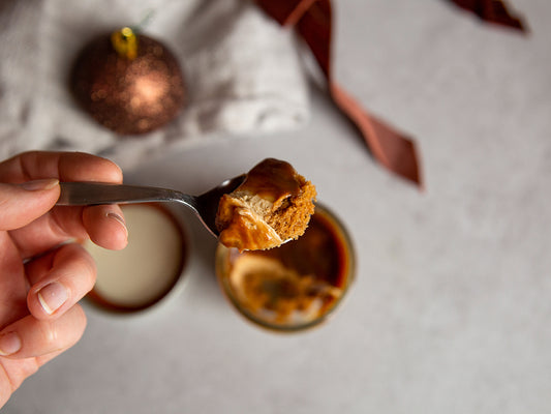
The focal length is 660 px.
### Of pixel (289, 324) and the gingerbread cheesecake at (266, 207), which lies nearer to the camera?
The gingerbread cheesecake at (266, 207).

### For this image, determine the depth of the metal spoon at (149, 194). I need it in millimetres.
Approx. 269 mm.

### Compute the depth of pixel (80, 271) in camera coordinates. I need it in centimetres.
Approx. 29.8 cm.

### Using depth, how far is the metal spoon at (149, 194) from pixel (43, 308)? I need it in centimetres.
Approx. 7.0 cm.

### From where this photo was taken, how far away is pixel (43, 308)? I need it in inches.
Approx. 11.1 in.

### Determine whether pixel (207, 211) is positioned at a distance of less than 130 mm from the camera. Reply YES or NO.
NO.

